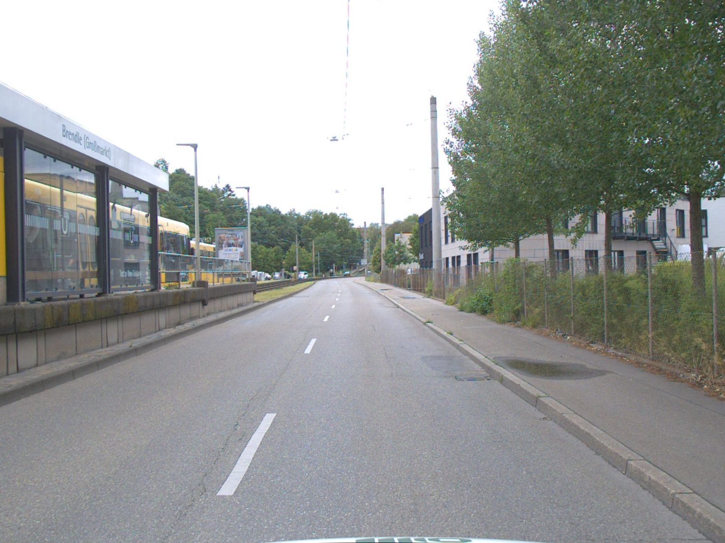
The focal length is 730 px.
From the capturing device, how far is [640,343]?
12.0 m

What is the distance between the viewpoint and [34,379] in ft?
30.9

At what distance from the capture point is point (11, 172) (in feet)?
33.2

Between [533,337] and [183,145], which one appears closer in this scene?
[533,337]

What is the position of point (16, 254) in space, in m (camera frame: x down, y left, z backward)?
(-0.22, 4.75, -10.12)

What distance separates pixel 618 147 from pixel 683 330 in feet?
13.9

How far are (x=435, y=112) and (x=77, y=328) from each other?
123ft

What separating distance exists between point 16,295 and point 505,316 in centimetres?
1362

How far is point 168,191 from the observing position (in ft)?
58.4

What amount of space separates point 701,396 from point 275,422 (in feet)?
15.2

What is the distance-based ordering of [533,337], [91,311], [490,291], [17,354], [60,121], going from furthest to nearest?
[490,291]
[533,337]
[91,311]
[60,121]
[17,354]

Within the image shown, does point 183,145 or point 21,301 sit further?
point 183,145

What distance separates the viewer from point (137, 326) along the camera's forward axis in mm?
15253

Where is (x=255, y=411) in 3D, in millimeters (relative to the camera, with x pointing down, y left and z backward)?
(1466, 1172, -8082)

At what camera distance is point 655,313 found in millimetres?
11199

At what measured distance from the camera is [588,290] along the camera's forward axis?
14.1 m

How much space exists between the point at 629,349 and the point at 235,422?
7.46 meters

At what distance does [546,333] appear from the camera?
52.9 ft

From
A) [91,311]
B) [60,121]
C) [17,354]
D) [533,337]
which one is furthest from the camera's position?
[533,337]

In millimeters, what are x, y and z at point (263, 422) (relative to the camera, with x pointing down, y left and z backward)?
(1450, 994, -7385)

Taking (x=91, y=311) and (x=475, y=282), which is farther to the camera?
(x=475, y=282)

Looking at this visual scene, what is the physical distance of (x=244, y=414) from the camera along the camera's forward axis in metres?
7.82

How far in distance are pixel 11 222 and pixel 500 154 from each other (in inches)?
500
